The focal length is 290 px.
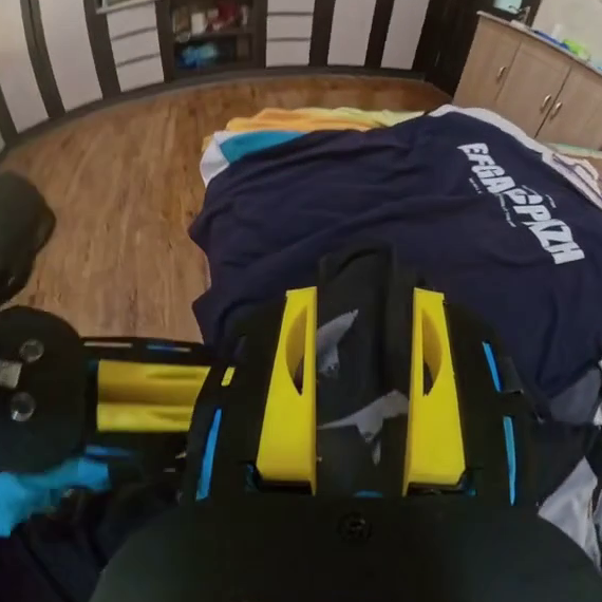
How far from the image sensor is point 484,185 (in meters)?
0.350

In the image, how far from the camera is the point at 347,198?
0.330m

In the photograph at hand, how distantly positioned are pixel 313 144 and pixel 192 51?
231.8 centimetres

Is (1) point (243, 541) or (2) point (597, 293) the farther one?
(2) point (597, 293)

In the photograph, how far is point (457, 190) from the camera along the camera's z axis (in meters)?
0.344

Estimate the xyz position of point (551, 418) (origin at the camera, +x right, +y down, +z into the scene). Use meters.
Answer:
(0.228, 0.114, 0.196)

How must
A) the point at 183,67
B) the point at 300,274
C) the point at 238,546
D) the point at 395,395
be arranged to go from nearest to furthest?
the point at 238,546, the point at 395,395, the point at 300,274, the point at 183,67

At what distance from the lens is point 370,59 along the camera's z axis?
2012 millimetres

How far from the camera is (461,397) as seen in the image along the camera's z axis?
0.067 meters

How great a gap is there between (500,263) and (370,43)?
2671 mm

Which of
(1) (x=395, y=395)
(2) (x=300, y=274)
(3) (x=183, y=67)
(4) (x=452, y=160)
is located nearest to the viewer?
(1) (x=395, y=395)

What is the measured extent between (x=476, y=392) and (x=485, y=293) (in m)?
0.246

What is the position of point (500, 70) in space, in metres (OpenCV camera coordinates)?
(1.085, -1.351, 1.123)

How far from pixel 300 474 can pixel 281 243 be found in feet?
0.921

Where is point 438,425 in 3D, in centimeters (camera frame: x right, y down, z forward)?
(3.2, 3.0, 6.2)

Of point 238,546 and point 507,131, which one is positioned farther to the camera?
point 507,131

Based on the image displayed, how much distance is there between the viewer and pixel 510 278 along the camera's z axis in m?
0.269

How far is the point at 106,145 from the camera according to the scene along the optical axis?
1541 mm

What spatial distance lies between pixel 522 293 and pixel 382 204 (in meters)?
0.190

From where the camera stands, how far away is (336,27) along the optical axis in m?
1.734

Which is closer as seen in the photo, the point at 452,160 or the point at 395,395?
the point at 395,395

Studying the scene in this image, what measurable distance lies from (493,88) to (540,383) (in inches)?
74.74

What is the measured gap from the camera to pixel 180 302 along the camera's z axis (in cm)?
94.9
